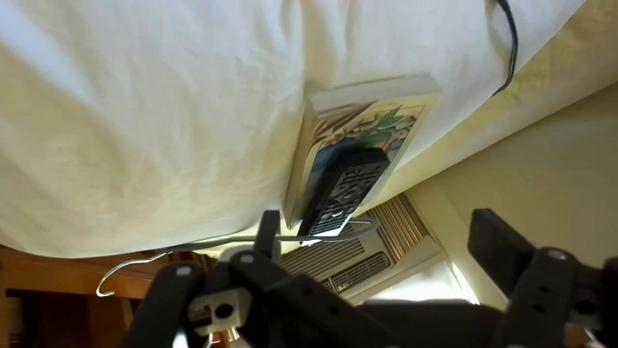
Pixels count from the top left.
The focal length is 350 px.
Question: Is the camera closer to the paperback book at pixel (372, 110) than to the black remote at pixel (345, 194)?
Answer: yep

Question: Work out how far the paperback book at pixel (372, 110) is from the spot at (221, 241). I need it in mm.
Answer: Looks like 255 mm.

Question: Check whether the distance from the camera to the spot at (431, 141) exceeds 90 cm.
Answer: nope

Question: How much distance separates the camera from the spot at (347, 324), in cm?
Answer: Close to 7.7 cm.

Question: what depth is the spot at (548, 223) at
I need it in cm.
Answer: That's 119.0 cm.

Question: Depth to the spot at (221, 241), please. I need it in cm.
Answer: I'd say 44.1 cm.

